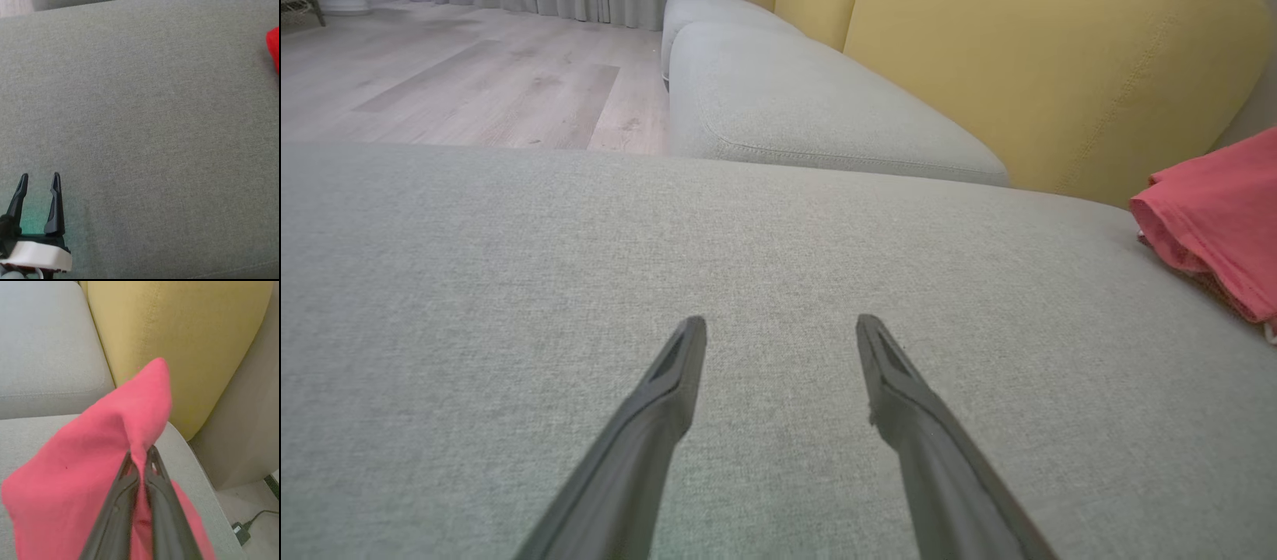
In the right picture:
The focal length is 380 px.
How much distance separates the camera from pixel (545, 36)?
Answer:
215.9 centimeters
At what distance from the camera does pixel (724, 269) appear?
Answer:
20.9 centimeters
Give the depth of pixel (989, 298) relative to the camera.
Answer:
23.2 centimeters
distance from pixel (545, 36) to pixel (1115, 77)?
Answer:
275.4 centimeters
